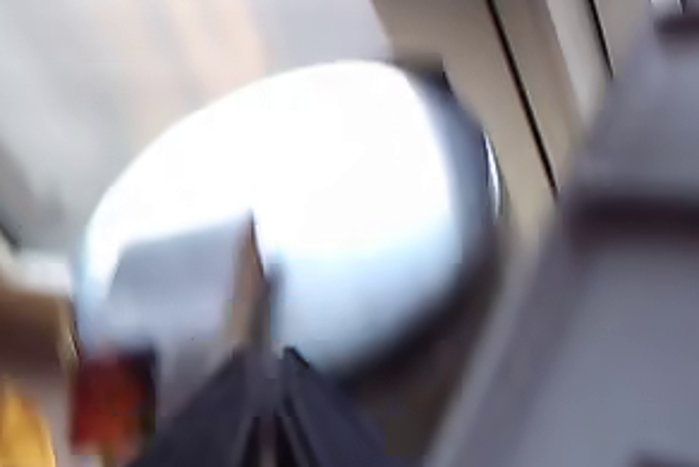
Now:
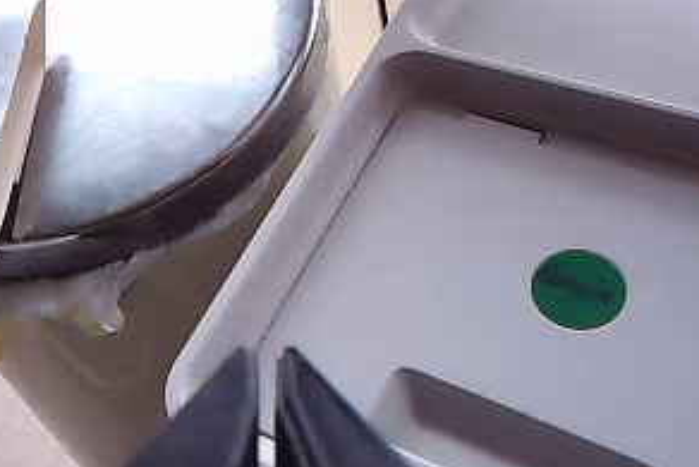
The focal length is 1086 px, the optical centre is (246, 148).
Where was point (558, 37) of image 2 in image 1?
out of view
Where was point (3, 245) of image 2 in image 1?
hidden
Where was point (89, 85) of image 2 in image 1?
[299, 269]
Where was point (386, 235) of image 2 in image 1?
[601, 351]
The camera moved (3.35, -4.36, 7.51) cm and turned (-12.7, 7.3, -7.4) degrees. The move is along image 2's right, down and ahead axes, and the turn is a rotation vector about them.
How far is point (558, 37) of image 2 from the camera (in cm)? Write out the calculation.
Same point in image 1: out of view, so can't triangulate
Depth by eye ≈ 51.7 cm
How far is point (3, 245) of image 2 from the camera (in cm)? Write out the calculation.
Same point in image 1: hidden, so can't triangulate
Depth by eye ≈ 52.6 cm
